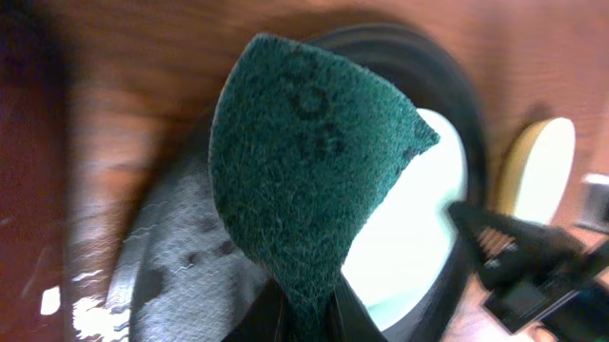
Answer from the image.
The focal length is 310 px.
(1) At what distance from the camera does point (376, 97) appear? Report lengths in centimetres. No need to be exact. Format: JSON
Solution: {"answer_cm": 8}
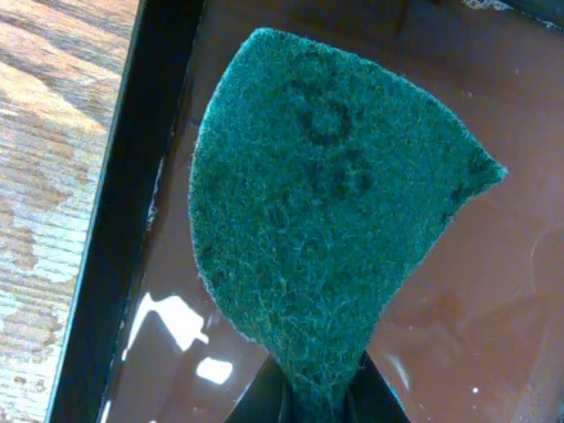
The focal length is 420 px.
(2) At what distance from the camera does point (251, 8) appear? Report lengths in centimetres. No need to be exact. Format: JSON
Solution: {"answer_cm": 13}
